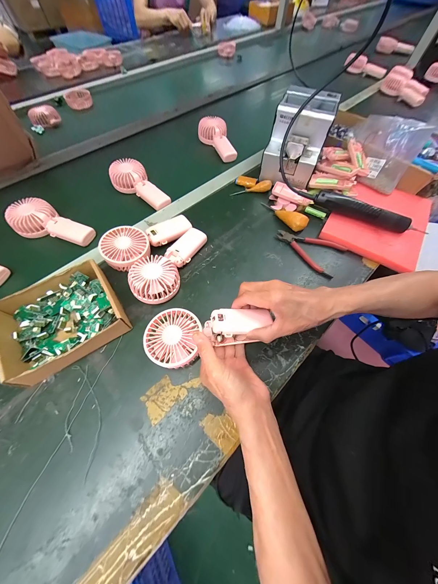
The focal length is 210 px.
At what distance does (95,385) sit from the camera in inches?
12.37

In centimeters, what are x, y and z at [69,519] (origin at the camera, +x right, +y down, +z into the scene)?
(-17.7, 27.0, 24.6)

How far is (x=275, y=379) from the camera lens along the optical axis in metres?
0.327

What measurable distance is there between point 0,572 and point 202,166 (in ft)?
2.758

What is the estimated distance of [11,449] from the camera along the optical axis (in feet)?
0.901

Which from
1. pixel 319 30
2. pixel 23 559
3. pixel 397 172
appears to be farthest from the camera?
pixel 319 30

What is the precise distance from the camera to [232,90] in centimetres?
77.2

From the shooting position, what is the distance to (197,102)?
1099mm

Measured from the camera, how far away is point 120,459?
0.898 feet

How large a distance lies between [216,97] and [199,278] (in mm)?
822

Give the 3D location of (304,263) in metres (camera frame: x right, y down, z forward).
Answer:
(0.179, -0.060, 0.435)

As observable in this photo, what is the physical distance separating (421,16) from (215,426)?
232.9cm

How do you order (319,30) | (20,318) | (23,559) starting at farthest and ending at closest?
(319,30), (20,318), (23,559)

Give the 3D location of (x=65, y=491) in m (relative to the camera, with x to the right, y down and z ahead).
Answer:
(-0.191, 0.247, 0.257)

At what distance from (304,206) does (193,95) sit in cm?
101.8

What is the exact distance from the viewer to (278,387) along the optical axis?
0.324 meters

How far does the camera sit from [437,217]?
0.731 m

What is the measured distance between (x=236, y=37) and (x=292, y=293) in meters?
1.579

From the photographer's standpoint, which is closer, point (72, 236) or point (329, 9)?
point (72, 236)

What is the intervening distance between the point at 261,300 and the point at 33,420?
36.4 centimetres

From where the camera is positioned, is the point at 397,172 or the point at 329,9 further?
the point at 329,9

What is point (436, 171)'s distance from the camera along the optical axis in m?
0.479

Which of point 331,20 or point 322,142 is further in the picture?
point 331,20
